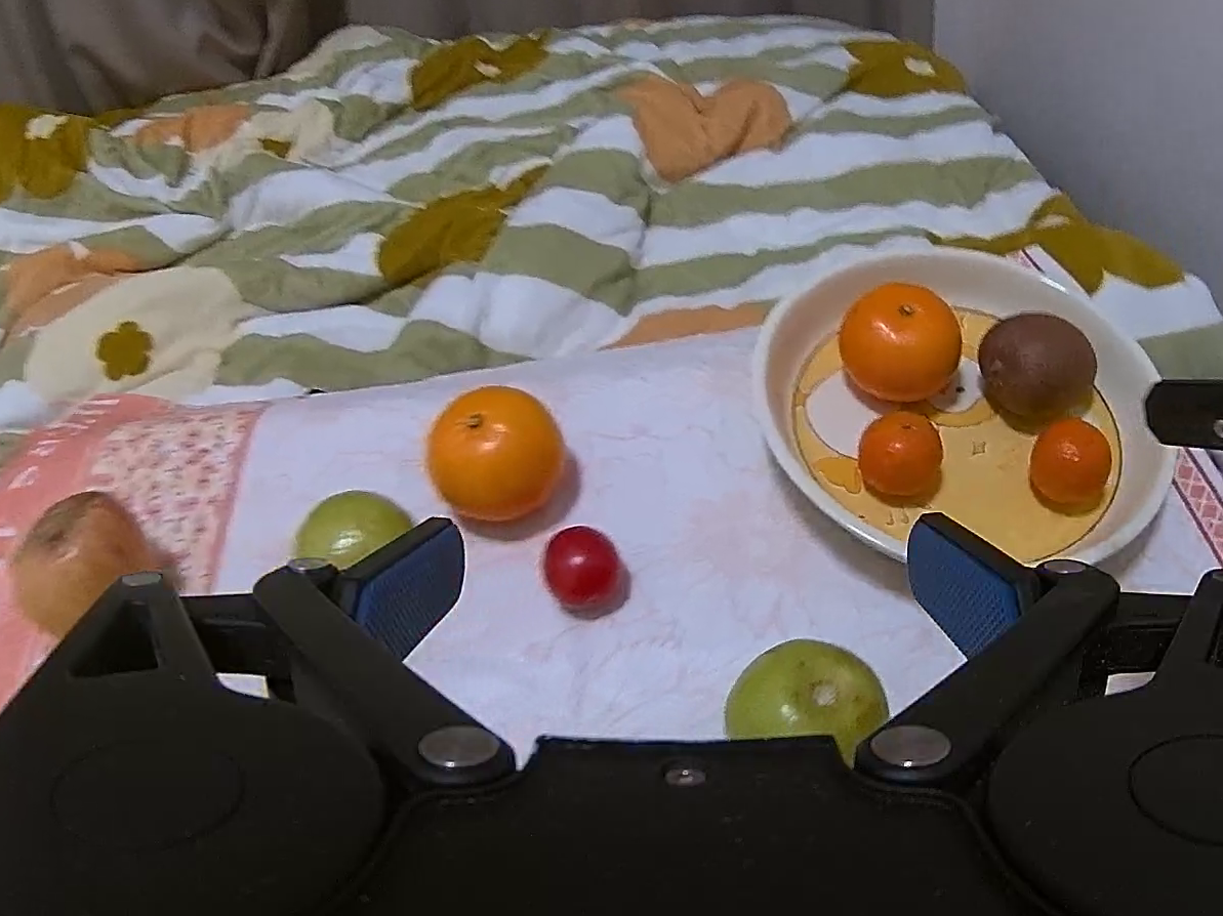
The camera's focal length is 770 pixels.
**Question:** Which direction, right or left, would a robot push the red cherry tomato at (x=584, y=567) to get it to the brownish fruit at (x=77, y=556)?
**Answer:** left

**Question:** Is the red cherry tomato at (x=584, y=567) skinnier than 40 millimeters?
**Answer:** Yes

